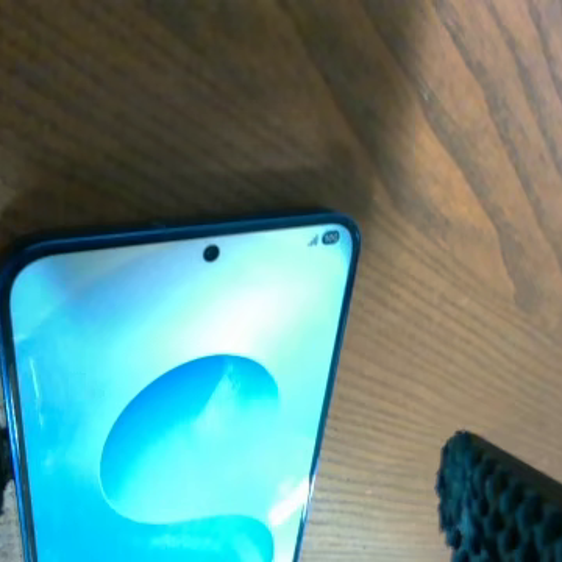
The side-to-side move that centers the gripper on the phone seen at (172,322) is 0.8cm left.
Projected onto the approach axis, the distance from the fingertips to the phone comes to 1.2cm.
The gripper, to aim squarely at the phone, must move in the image up.
